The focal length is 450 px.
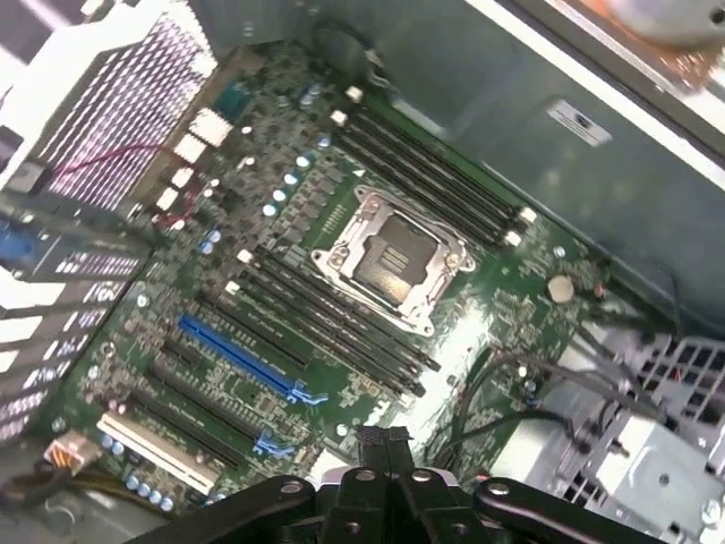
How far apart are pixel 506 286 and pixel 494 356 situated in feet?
0.171

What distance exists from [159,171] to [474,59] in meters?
0.203

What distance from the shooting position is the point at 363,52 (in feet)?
0.914

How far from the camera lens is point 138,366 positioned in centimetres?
30.6

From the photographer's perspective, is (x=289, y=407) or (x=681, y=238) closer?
(x=681, y=238)

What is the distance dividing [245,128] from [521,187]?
0.198 meters

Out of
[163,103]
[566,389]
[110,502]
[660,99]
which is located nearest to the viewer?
[660,99]

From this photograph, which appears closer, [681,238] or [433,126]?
[681,238]

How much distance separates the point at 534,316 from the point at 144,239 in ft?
0.926

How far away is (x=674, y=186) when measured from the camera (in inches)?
8.27

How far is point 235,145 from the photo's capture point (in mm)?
312

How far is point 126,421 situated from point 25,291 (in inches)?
5.13

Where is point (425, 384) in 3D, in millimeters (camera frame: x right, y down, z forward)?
(45, 77, 318)

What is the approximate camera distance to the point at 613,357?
0.349m

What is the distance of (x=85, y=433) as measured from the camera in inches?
11.87

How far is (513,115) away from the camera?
24.5 centimetres

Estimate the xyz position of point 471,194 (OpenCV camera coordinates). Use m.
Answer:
(0.080, -0.060, 0.324)

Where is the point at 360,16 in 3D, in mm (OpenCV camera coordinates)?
(0, -145, 246)

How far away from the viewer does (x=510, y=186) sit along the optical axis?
0.323 m

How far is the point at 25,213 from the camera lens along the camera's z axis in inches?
7.66

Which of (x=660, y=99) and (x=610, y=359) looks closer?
(x=660, y=99)

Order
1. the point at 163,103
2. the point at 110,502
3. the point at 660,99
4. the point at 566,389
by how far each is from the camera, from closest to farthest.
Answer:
the point at 660,99, the point at 163,103, the point at 110,502, the point at 566,389

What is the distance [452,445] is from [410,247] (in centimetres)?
14.2
